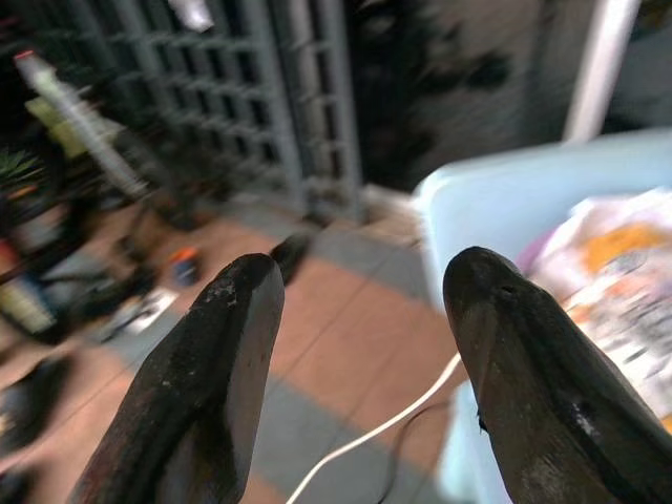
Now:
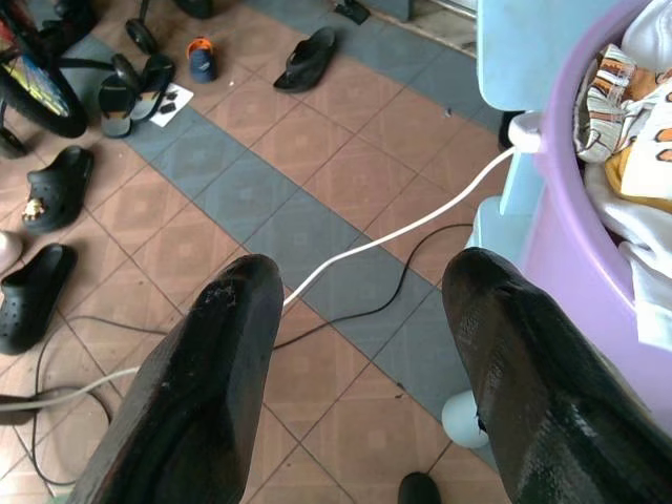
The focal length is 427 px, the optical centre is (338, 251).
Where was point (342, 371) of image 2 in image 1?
out of view
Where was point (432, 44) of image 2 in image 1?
[386, 243]
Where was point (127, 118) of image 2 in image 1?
[109, 324]
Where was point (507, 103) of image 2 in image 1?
hidden
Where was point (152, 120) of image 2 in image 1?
[133, 324]
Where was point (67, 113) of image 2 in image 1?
[50, 325]
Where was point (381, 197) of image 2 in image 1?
[360, 383]
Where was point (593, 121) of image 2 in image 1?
hidden
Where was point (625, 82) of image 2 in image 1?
hidden
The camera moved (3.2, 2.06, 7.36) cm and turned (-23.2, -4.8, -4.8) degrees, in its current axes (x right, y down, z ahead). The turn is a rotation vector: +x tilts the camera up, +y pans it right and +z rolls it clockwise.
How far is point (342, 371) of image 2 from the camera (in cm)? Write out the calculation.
Same point in image 1: out of view, so can't triangulate
Depth ≈ 82.6 cm
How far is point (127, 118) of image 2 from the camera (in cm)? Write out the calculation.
Same point in image 1: (109, 324)
Lens distortion: small
Corrected for the turn = (109, 324) rotated by (23.2, 4.8, 4.8) degrees = (151, 131)
Disparity in x = 151 − 127 = 24 px
Pixels from centre = 151 − 338 = -187 px
Depth = (focal length × move right − pixels from centre × move ahead) ÷ disparity = (427 × 3.2 − (-187) × 7.36) ÷ 24 = (1366.4 − (-1376.32)) ÷ 24 = 2742.72 ÷ 24 = 114.3 cm
